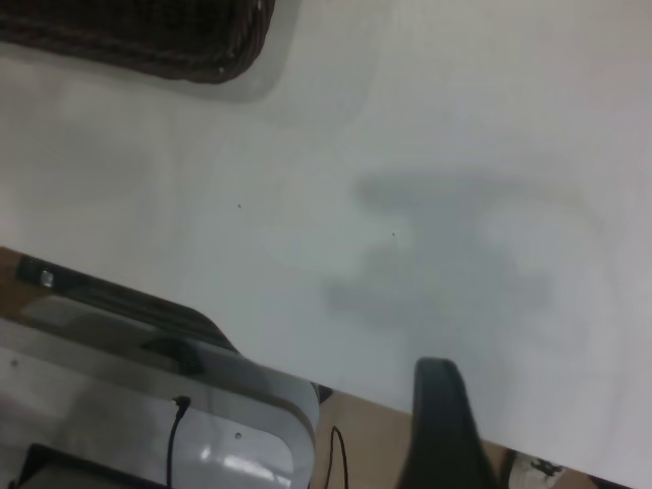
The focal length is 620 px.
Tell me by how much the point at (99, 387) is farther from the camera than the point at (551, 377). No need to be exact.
About 34 centimeters.
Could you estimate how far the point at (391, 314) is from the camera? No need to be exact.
About 46 centimeters.
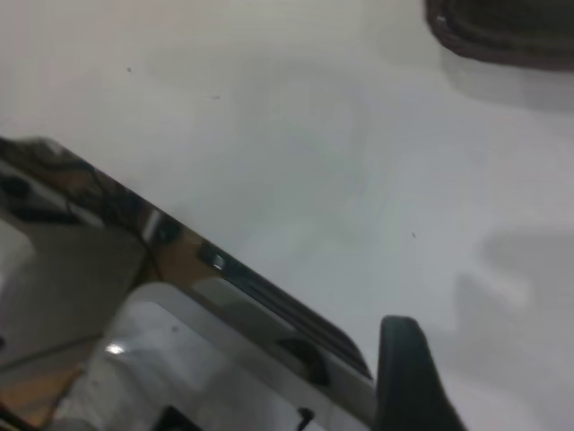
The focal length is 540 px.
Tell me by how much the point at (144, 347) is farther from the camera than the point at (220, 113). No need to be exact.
About 38 centimeters.
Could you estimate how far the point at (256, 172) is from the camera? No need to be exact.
About 43 centimeters.
